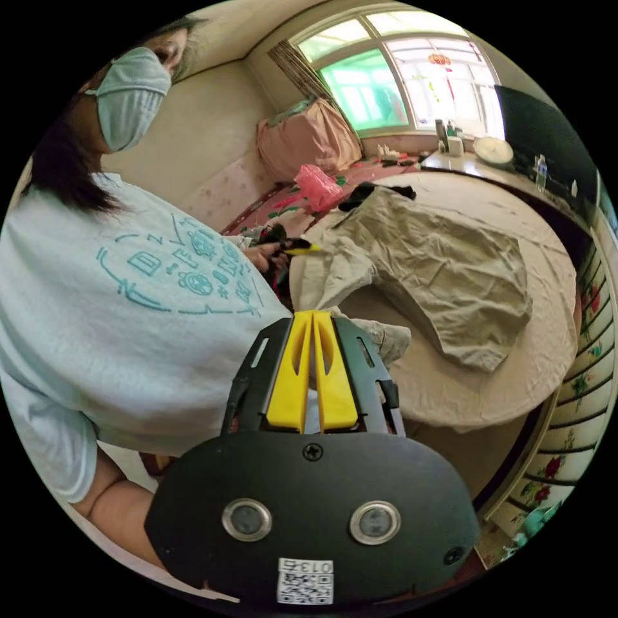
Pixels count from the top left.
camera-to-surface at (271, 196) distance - 2.040 metres
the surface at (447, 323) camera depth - 0.402 metres
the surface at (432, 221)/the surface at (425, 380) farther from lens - the surface at (432, 221)
